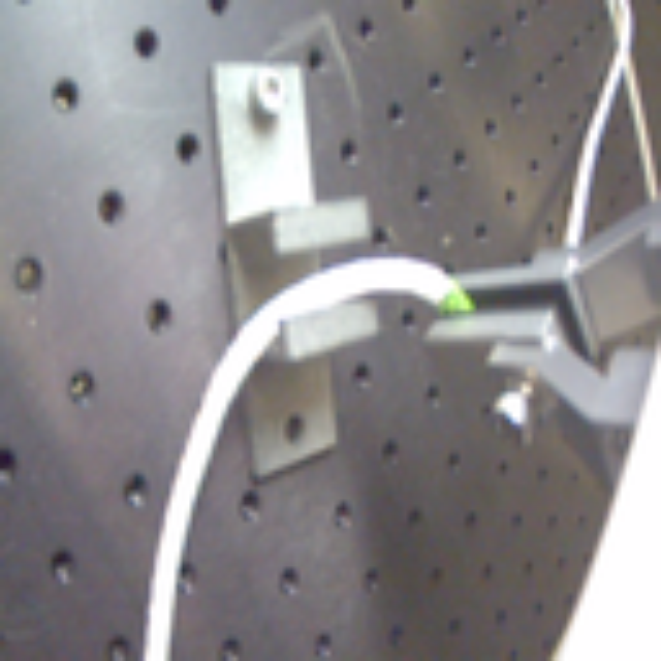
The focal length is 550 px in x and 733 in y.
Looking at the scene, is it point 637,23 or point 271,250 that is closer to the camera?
point 271,250

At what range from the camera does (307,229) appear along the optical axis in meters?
0.132

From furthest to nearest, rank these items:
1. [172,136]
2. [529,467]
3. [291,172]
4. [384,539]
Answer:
[529,467] → [384,539] → [291,172] → [172,136]

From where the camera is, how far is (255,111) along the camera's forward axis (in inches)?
5.96

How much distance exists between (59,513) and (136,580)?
2.6cm

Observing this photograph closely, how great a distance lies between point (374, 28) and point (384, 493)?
12.5cm

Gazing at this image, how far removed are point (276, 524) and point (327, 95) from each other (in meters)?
0.104

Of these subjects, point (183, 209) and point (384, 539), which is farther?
point (384, 539)

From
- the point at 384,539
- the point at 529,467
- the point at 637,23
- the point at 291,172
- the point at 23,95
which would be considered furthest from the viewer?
the point at 637,23

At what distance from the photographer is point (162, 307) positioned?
0.152 metres

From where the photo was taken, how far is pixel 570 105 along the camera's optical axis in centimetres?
26.4

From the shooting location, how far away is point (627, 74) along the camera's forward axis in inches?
12.31

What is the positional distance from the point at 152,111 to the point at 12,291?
0.169 ft

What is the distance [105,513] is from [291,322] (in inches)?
2.45

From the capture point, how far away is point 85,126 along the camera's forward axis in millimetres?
125

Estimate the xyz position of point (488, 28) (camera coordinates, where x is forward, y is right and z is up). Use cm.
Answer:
(22.0, 6.8, 10.2)

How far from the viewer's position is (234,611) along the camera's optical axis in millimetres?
155

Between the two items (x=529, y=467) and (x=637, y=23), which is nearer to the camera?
(x=529, y=467)

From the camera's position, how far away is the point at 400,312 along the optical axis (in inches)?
7.54

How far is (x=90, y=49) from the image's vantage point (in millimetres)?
125

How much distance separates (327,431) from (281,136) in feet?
0.228

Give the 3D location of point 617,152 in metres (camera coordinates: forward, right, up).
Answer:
(0.302, 0.176, 0.086)

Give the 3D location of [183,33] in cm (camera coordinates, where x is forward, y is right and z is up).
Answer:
(14.0, -4.3, 6.4)
